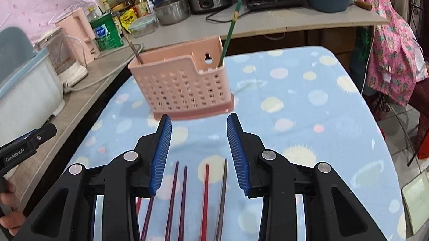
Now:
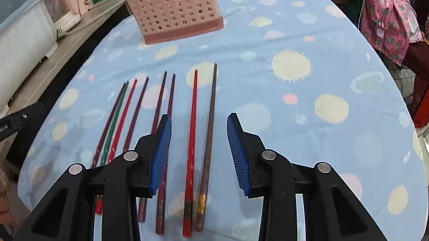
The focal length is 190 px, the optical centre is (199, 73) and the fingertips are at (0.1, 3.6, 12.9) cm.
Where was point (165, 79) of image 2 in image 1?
[177, 170]
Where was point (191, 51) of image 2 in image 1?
[202, 140]
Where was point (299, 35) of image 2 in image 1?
[309, 125]
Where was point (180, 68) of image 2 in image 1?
[191, 160]
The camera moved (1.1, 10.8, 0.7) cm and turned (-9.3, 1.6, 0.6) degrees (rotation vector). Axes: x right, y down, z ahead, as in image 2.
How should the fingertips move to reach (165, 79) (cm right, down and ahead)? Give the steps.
Match in image 1: (177, 170)
Lens distortion: too large to triangulate
Depth ~ 31.1 cm
Right of the camera = (x - centre x) * depth / focal length = (165 - 199) * 31.1 / 190 = -5.6 cm
Down from the camera = (y - centre y) * depth / focal length = (79 - 73) * 31.1 / 190 = 1.0 cm
From the fingertips = (right, down, depth) - fingertips = (-5.6, 1.0, 31.1) - (0.1, 3.6, 12.9) = (-5.7, -2.6, 18.2) cm
Between the fingers? no
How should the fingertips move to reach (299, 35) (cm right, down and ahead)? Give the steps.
Match in image 1: (309, 125)
Lens distortion: too large to triangulate
Depth ~ 29.9 cm
Right of the camera ~ 17.9 cm
Down from the camera ~ -6.7 cm
From the fingertips = (right, down, depth) - fingertips = (17.9, -6.7, 29.9) - (0.1, 3.6, 12.9) = (17.8, -10.3, 17.0) cm
Between the fingers? no
